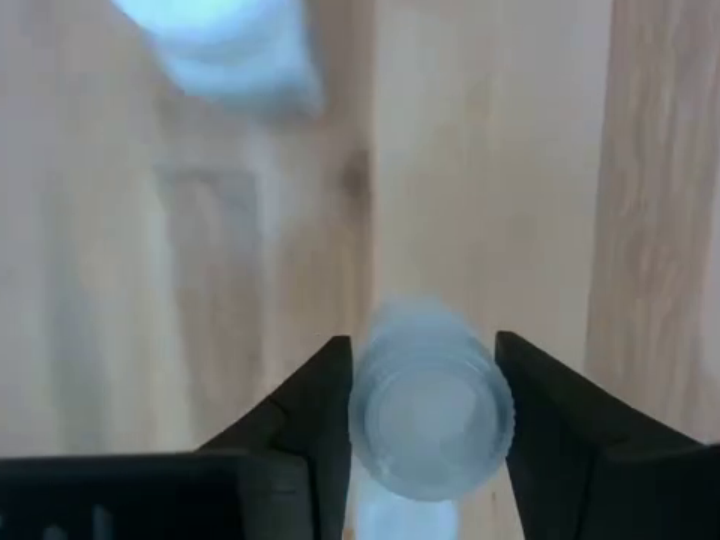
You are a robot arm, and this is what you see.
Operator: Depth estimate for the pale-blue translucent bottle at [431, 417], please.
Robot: 8.5 cm, roughly.
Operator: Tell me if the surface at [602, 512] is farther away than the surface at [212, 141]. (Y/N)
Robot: N.
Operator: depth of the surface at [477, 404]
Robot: It's roughly 8.5 cm from the lens.
